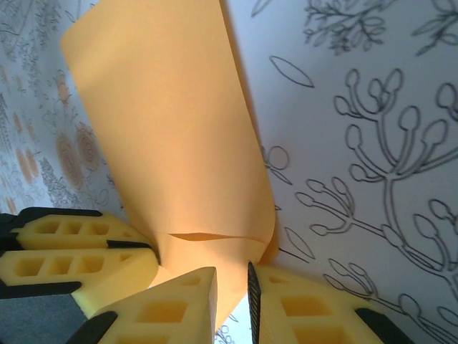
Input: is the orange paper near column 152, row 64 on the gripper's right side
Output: no
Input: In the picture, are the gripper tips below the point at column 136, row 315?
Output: No.
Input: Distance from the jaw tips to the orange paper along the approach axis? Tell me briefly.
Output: Looks like 4.0 centimeters.
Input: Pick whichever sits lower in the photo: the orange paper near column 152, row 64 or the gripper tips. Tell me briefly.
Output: The gripper tips are lower in the photo.
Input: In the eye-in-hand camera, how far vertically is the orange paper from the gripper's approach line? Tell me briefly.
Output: 6.4 centimeters up in the wrist view.
